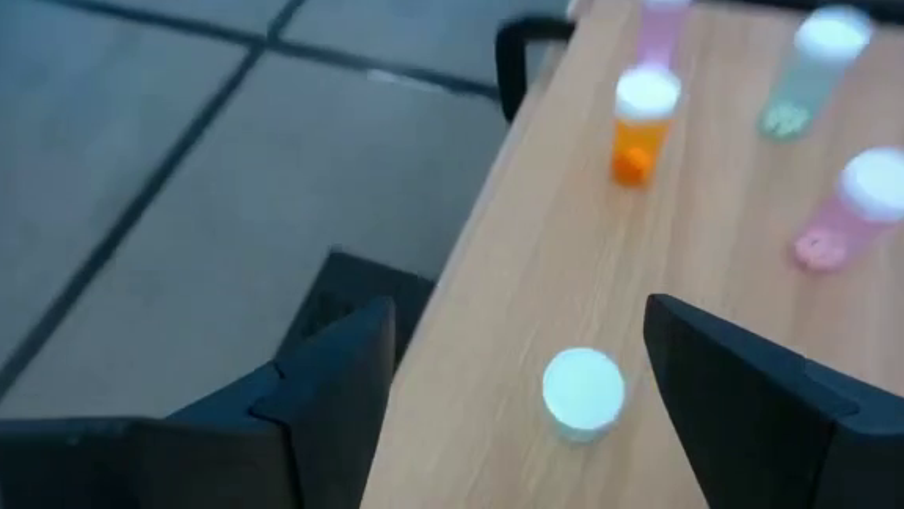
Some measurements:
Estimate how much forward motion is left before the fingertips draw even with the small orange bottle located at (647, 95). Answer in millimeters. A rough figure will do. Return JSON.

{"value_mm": 132}

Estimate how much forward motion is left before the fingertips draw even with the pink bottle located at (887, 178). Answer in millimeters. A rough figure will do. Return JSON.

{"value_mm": 86}

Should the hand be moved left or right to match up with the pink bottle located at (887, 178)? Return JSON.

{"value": "right"}

